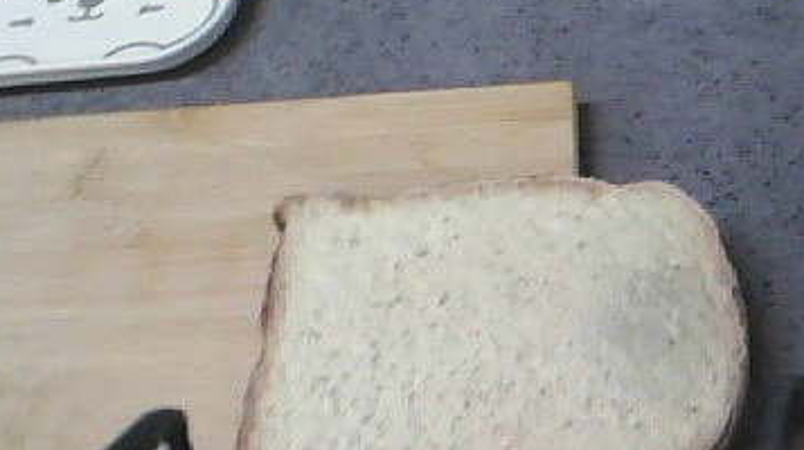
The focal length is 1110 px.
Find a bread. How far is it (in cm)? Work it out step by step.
Position in the image: (498, 358)
Endpoints: (250, 380), (744, 341)
Size in pixels = √((744 - 250)² + (380 - 341)²) = 496 px
Actual size ≈ 13.7 cm
Distance = focal length · actual size / size in pixels = 1110 · 13.7 / 496 = 30.7 cm
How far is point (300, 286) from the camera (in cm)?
33.0
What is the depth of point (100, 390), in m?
0.336
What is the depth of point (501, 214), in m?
0.337
